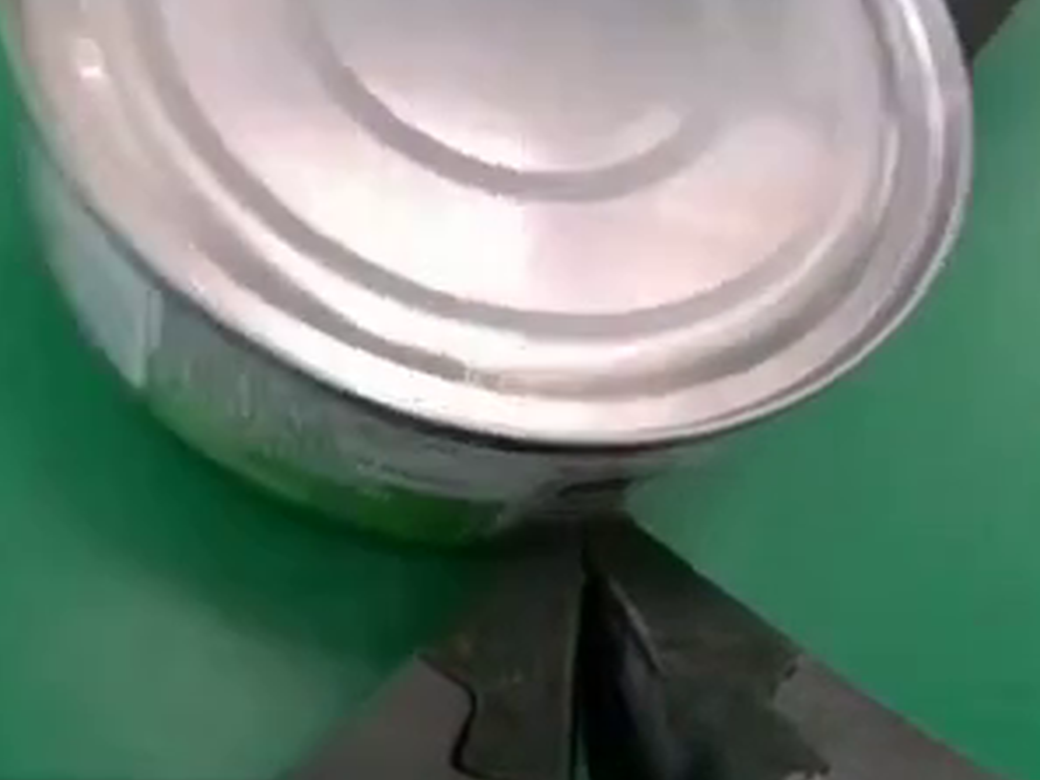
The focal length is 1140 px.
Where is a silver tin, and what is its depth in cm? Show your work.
Position in the image: (481, 40)
Edges: (36, 134), (968, 134)
Size in pixels = 968 - 36 = 932 px
True size: about 8.1 cm
Distance from the camera = focal length * true size / size in pixels = 1140 * 8.1 / 932 = 9.9 cm
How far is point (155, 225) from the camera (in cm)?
8.4
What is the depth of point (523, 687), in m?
0.069
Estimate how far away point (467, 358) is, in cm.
8.5
